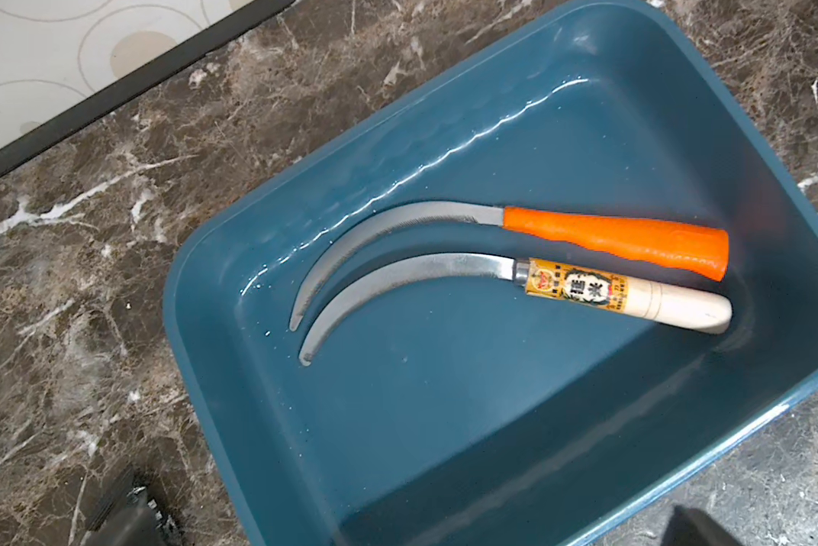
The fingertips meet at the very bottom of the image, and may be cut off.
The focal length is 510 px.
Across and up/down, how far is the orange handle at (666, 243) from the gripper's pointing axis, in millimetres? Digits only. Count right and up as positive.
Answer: [+165, -62]
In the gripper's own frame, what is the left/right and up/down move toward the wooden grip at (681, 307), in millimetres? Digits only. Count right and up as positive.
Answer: [+168, -91]
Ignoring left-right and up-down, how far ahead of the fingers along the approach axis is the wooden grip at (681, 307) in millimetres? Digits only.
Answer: 208
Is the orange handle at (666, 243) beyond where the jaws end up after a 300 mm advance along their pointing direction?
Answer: no
